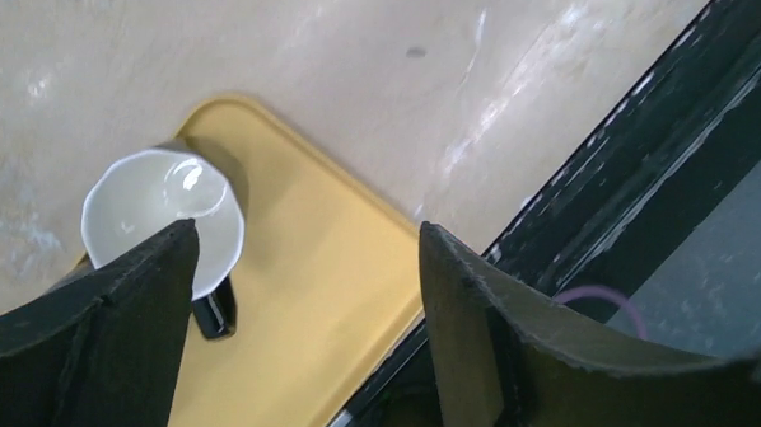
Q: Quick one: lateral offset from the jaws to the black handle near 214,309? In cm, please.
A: left 5.9cm
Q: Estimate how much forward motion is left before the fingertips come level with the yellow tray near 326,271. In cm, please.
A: 12.0cm
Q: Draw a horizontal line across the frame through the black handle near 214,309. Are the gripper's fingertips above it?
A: yes
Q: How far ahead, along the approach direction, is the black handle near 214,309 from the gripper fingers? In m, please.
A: 0.052m
